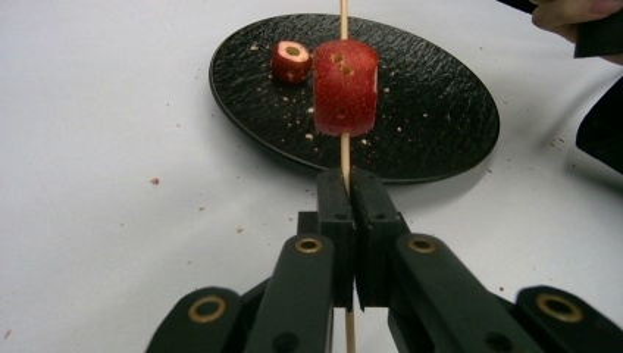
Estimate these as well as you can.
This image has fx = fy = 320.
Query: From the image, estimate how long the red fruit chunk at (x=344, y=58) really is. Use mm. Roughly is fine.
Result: 27
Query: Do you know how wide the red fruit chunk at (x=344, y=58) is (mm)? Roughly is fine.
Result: 19
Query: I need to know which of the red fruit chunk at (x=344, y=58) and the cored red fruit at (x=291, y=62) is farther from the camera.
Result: cored red fruit
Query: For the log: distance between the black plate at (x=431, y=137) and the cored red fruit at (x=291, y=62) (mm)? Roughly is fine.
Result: 109
